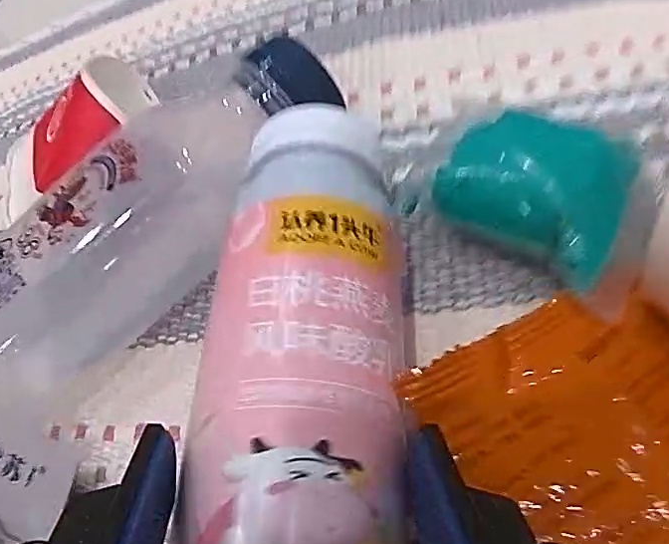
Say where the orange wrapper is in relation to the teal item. The orange wrapper is below the teal item, on the right side of the photo.
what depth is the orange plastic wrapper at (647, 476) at Approx. 10.9 centimeters.
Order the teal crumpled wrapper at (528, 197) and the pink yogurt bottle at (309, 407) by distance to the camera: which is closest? The pink yogurt bottle.
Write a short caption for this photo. Gripper reaching for a bottle among assorted packaging
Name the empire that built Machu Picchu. The Inca Empire
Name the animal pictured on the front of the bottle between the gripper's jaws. A cartoon cow
